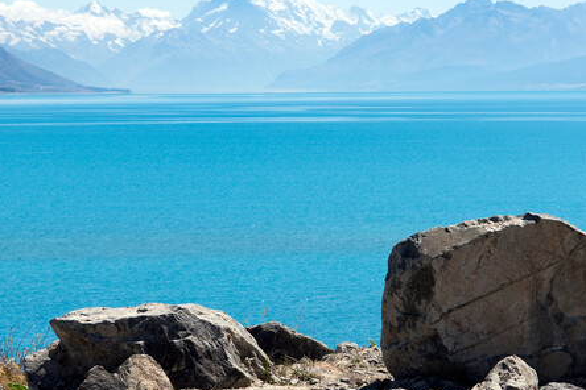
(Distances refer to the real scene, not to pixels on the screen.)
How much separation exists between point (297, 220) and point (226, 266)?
11.2 meters

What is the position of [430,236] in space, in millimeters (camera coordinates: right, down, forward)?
(1234, 372, 9533)

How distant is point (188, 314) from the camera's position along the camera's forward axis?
9.95 m

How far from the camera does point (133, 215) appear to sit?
46.8 m

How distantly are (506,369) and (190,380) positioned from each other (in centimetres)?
302

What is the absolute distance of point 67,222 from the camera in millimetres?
44004

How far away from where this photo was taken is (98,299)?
92.1ft

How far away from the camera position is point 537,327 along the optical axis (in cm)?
932

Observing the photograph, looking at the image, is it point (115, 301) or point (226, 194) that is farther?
point (226, 194)

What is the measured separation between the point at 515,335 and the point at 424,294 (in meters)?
0.84

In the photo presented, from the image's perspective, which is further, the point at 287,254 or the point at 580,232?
the point at 287,254

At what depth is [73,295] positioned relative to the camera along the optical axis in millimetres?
28335

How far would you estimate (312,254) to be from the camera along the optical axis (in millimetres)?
35101

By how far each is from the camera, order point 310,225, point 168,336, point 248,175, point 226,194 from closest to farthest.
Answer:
point 168,336 < point 310,225 < point 226,194 < point 248,175

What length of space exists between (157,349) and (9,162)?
231ft

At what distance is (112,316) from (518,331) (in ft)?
12.2

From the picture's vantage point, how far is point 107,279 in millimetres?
30949

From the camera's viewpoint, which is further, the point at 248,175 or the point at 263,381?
the point at 248,175

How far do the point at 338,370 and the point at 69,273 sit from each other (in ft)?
72.1

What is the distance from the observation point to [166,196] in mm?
54458

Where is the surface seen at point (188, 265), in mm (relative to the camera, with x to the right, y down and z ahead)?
(-3412, 2298, 33595)

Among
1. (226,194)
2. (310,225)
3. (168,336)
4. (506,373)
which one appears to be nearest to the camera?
(506,373)

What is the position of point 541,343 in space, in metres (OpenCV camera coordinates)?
(2.14, 1.28, 9.30)
